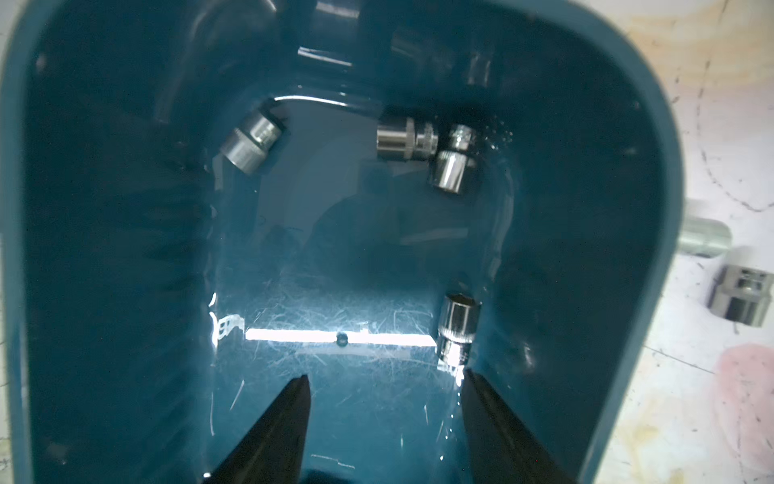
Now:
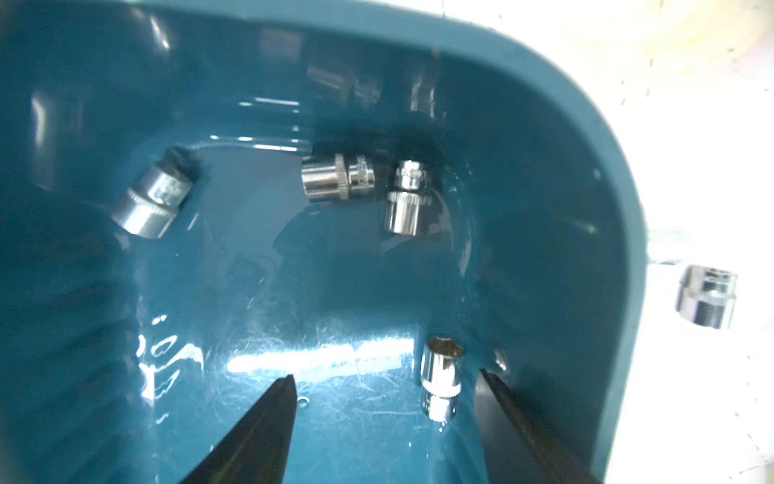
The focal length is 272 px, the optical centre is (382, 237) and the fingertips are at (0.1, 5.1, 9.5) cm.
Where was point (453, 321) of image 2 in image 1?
[475, 287]
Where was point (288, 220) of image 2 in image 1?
[352, 170]
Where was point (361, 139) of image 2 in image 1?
[426, 105]
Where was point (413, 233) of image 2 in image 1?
[456, 190]
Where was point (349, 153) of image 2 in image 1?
[417, 117]
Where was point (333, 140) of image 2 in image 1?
[403, 104]
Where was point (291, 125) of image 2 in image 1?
[368, 87]
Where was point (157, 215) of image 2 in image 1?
[255, 152]
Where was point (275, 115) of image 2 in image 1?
[361, 76]
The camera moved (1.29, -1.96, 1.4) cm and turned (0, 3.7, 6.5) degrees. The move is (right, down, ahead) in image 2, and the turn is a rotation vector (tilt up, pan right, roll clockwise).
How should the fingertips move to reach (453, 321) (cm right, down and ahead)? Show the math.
Same point in image 1: (475, 287)
Lens distortion: small
With the camera's turn undone = (475, 287) rotated by (0, -3.7, -6.5) degrees = (461, 276)
Disparity in y = 276 - 321 = -45 px
Pixels from centre = 276 - 237 = 39 px
Depth = (focal length × move down - pixels from centre × move ahead) / disparity = (272 × (-1.96) - 39 × 1.4) / (-45) = (-533.12 - 54.6) / (-45) = -587.72 / (-45) = 13.1 cm
Right of the camera ≈ 3.4 cm
Down from the camera ≈ 3.8 cm
Offset = (right, down, depth) - fingertips = (3.4, 3.8, 13.1) - (0.1, 5.1, 9.5) = (3.3, -1.3, 3.6) cm
Would closing now pinch that exact spot? no
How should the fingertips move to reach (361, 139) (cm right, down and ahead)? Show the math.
Same point in image 1: (426, 105)
Lens distortion: small
With the camera's turn undone = (426, 105) rotated by (0, -3.7, -6.5) degrees = (393, 103)
Disparity in y = 103 - 139 = -36 px
Pixels from centre = 103 - 237 = -134 px
Depth = (focal length × move down - pixels from centre × move ahead) / disparity = (272 × (-1.96) - (-134) × 1.4) / (-36) = (-533.12 - (-187.6)) / (-36) = -345.52 / (-36) = 9.6 cm
Right of the camera ≈ -0.7 cm
Down from the camera ≈ -3.2 cm
Offset = (right, down, depth) - fingertips = (-0.7, -3.2, 9.6) - (0.1, 5.1, 9.5) = (-0.8, -8.3, 0.1) cm
Would closing now pinch that exact spot? no
